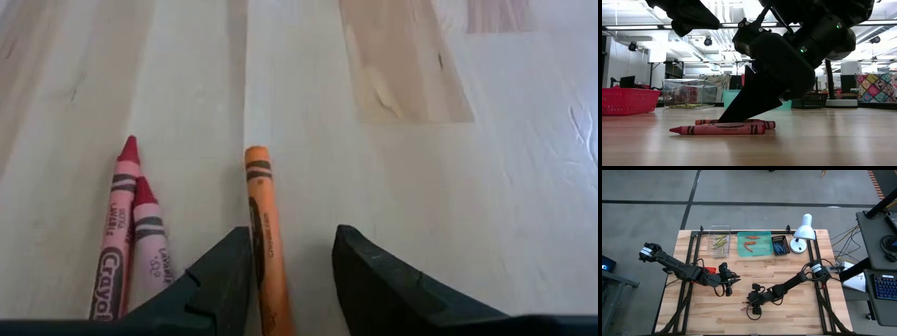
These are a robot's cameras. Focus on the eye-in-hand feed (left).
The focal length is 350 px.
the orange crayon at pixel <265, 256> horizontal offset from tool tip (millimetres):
left by 10
